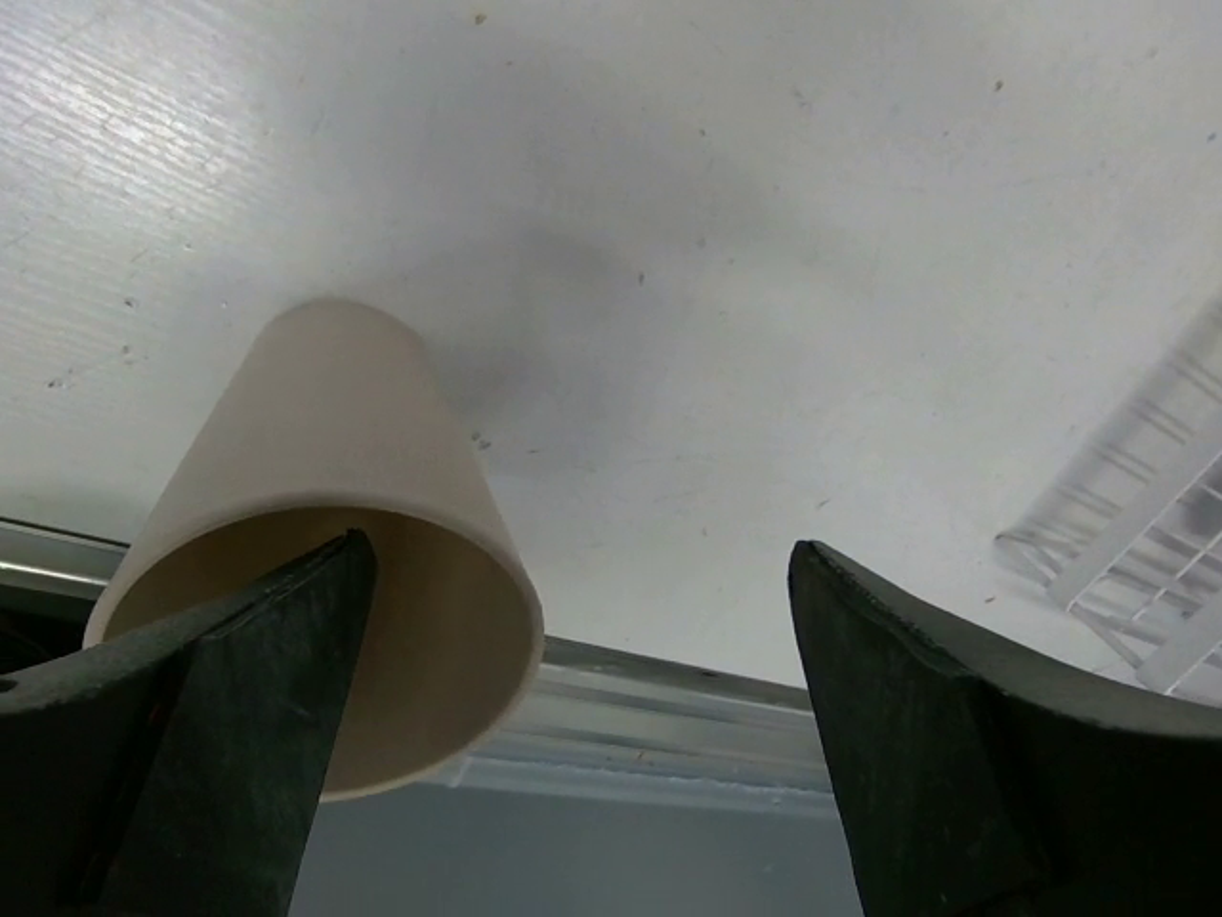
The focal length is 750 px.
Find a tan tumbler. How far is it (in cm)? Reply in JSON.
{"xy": [329, 438], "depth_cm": 14.8}
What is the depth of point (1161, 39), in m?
0.268
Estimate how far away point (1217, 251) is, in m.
0.331
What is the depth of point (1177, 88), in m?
0.281
